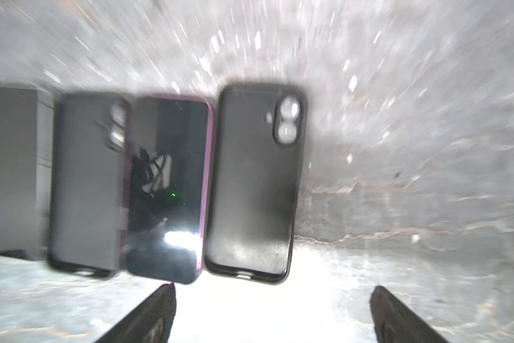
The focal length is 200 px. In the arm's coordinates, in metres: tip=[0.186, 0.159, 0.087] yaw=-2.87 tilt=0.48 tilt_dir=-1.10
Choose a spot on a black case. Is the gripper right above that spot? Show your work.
Black case: pixel (256, 183)
Spot straight below the gripper: (280, 244)
Gap right in the picture ~ -0.019 m
Gap up in the picture ~ 0.048 m
Picture right, in the arm's axes = (cos(yaw), sin(yaw)) = (cos(-2.87), sin(-2.87)) = (-0.963, -0.268)
Picture up, in the arm's axes = (-sin(yaw), cos(yaw)) = (0.268, -0.963)
Move = gap right * picture right + gap up * picture up = -0.019 * (-0.963, -0.268) + 0.048 * (0.268, -0.963) = (0.031, -0.041) m
New position = tip + move = (0.186, 0.159) + (0.031, -0.041) = (0.217, 0.118) m
Distance to move = sqrt(0.031**2 + (-0.041)**2) = 0.051 m
Lined up (within 0.02 m)? 0.051 >= 0.02, so no
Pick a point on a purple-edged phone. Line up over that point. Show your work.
Purple-edged phone: pixel (167, 186)
Spot straight below the gripper: (280, 244)
Gap right in the picture ~ -0.095 m
Gap up in the picture ~ 0.046 m
Picture right, in the arm's axes = (cos(yaw), sin(yaw)) = (cos(-2.87), sin(-2.87)) = (-0.963, -0.268)
Picture up, in the arm's axes = (-sin(yaw), cos(yaw)) = (0.268, -0.963)
Move = gap right * picture right + gap up * picture up = -0.095 * (-0.963, -0.268) + 0.046 * (0.268, -0.963) = (0.104, -0.019) m
New position = tip + move = (0.186, 0.159) + (0.104, -0.019) = (0.290, 0.140) m
Distance to move = sqrt(0.104**2 + (-0.019)**2) = 0.106 m
Already lined up (within 0.02 m)? 0.106 >= 0.02, so no
